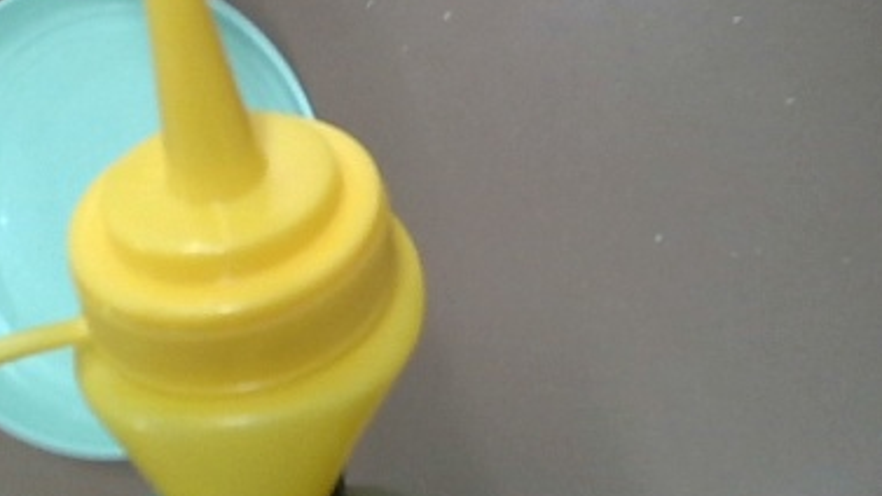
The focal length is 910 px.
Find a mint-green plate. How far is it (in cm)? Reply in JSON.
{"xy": [38, 94], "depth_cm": 39.6}
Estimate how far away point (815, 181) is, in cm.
34.0
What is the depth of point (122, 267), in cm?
10.0
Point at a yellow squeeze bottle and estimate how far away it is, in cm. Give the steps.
Position in the image: (246, 270)
Edges: (73, 274), (406, 359)
Apparent size = √((406 − 73)² + (359 − 274)²) = 344 px
True size ≈ 4.0 cm
Depth = focal length × true size ÷ apparent size = 910 × 4.0 ÷ 344 = 10.6 cm
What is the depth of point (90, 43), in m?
0.390
